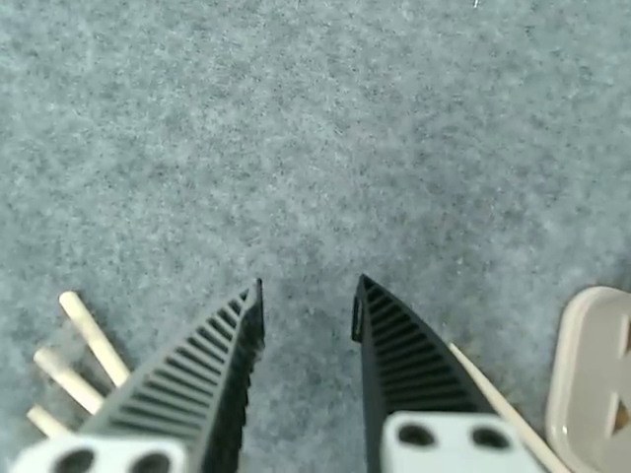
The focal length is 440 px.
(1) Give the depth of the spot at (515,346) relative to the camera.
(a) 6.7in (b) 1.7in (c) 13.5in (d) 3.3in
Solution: (a)
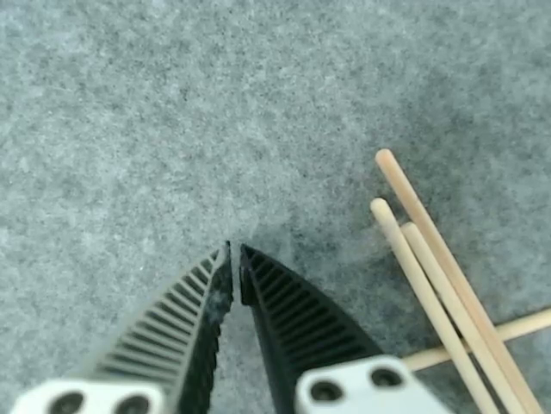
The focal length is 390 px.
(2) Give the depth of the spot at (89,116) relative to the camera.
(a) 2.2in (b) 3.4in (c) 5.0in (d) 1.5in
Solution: (c)
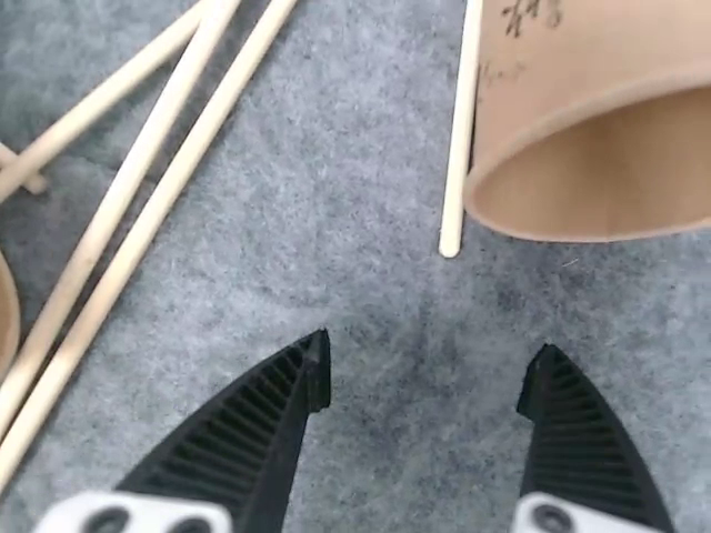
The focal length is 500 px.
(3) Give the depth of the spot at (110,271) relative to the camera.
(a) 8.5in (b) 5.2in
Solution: (b)
